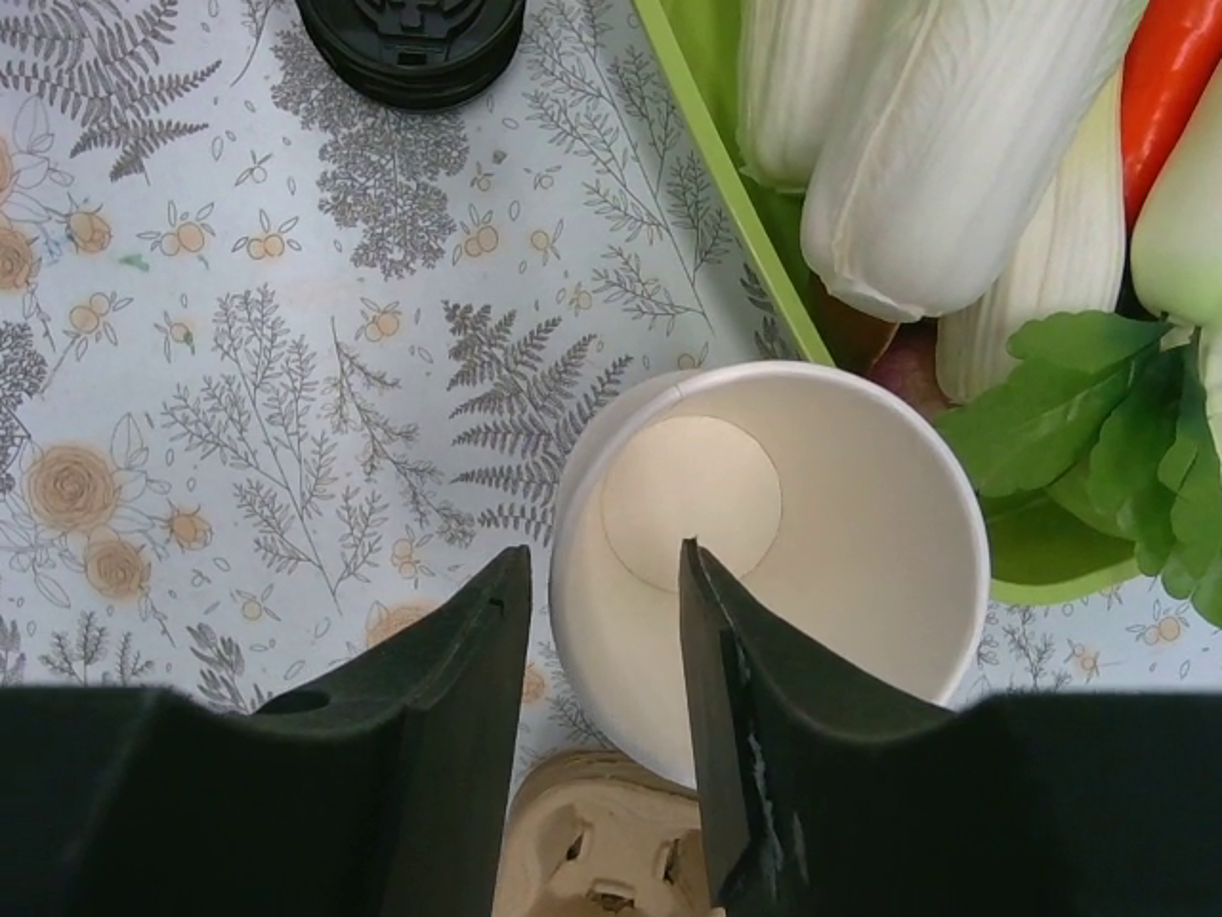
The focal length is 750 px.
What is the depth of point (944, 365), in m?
0.289
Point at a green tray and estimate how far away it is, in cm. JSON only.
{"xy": [1051, 558], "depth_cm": 31.3}
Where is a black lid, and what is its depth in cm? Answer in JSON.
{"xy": [417, 56], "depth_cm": 30.0}
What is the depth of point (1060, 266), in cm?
25.6
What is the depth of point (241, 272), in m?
0.338
